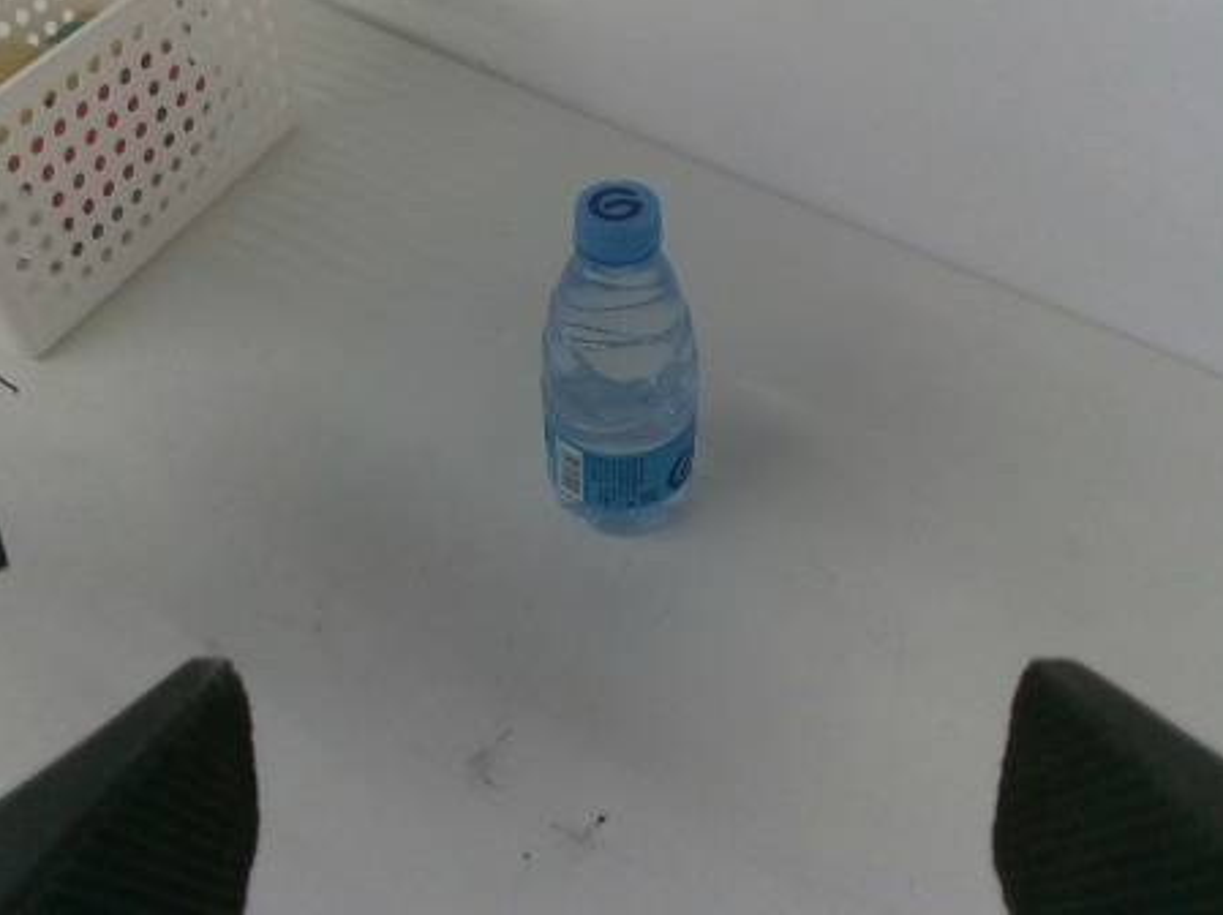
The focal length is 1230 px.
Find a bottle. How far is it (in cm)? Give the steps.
Pixel: (625, 368)
Edge pixels: (543, 356), (698, 356)
Apparent span = 698 - 543 = 155 px
Real span ~ 6.1 cm
Distance from the camera = focal length * real span / apparent span = 1230 * 6.1 / 155 = 48.4 cm
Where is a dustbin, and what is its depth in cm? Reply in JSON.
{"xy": [14, 123], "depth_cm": 53.9}
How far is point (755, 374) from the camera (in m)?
0.627
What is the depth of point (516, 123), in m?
0.760
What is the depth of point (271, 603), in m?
0.539
